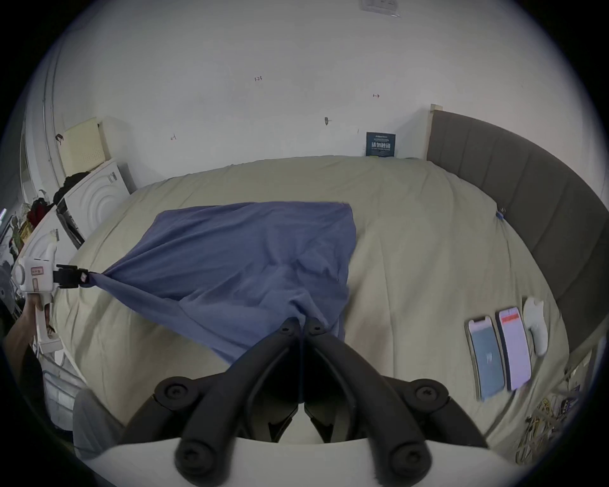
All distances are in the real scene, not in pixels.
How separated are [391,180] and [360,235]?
12.96 inches

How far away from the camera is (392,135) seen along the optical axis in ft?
2.711

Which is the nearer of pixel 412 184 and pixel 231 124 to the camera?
pixel 412 184

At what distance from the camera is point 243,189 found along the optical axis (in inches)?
23.23

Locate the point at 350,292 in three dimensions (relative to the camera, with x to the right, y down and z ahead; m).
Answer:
(0.071, 0.077, 0.270)

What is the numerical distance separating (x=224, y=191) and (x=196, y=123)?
0.669 metres

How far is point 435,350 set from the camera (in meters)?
0.180

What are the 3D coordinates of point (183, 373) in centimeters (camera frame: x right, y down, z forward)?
(-17.8, 19.0, 17.8)

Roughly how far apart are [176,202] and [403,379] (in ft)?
2.753

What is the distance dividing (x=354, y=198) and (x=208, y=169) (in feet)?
3.270

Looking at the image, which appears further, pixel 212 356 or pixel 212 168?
pixel 212 168

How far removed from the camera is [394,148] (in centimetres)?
87.1

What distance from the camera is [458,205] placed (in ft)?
1.313

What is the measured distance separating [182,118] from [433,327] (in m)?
1.420

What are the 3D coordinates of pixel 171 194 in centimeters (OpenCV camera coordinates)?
(-62.2, -22.9, 67.4)

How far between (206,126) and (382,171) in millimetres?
1001

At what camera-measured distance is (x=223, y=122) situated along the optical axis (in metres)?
0.810

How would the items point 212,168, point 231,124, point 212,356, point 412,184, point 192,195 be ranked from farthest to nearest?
1. point 212,168
2. point 231,124
3. point 192,195
4. point 412,184
5. point 212,356

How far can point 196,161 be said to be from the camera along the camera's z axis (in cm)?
96.2

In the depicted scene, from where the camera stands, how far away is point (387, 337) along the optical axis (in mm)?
210

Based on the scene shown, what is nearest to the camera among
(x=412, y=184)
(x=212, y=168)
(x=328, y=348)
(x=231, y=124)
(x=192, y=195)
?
(x=328, y=348)

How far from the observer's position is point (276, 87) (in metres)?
0.693
